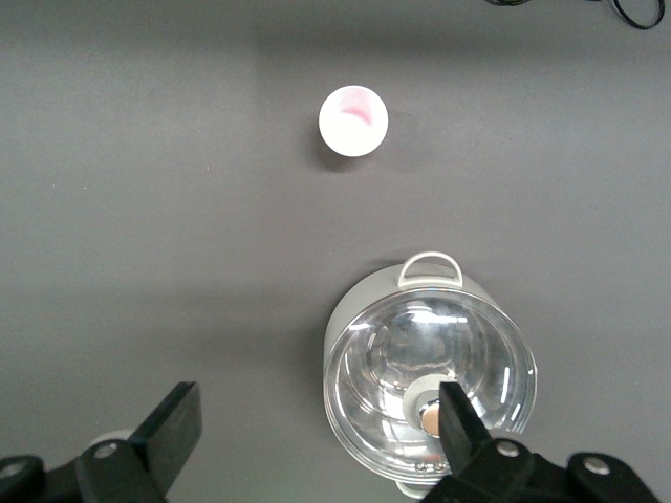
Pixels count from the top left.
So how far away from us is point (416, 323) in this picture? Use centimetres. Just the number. 54.7
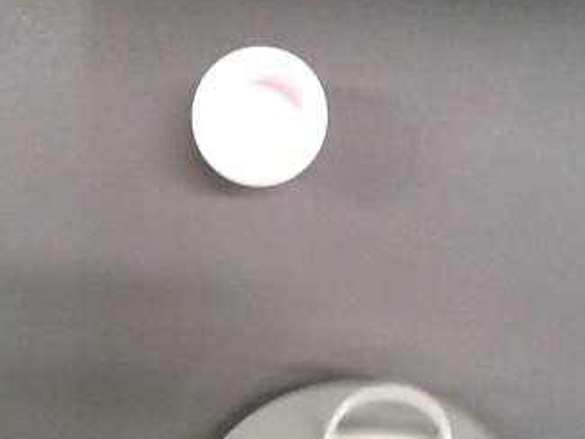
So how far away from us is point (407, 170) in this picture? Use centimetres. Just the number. 48.6
